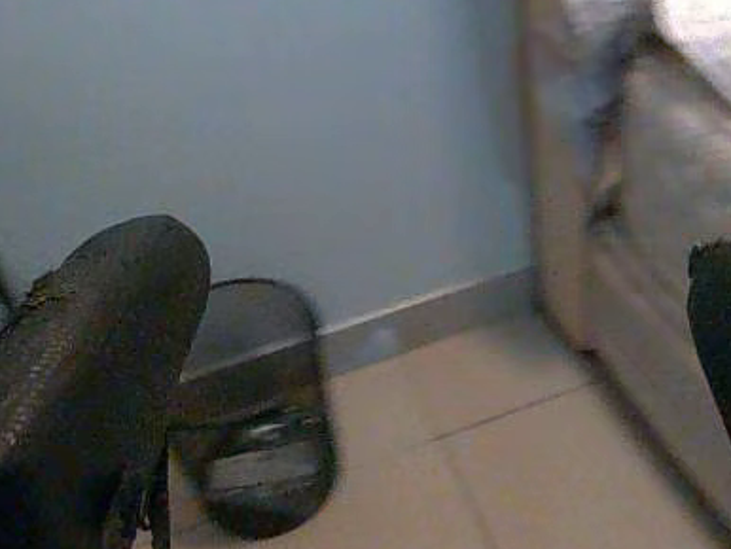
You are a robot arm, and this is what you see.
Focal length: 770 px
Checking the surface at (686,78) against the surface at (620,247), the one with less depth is the surface at (686,78).
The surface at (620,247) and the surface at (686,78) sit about 25 cm from each other.
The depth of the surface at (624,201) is 90 cm.
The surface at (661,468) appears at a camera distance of 95 cm.
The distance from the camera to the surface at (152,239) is 9 cm.
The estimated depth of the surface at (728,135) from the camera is 68 cm.
